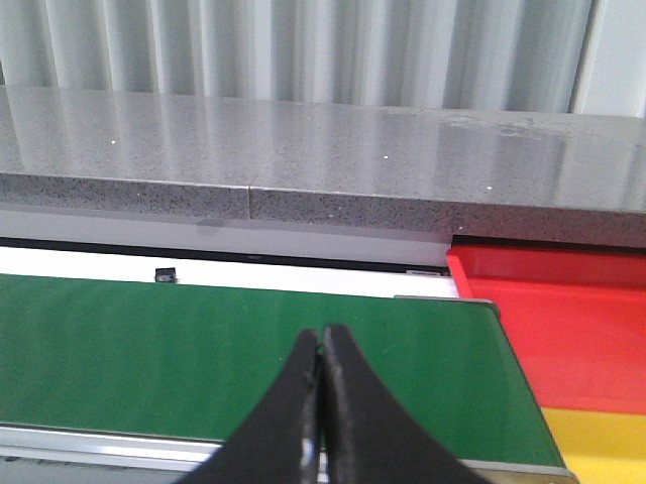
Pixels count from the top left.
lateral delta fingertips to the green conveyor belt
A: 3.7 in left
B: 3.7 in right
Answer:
A
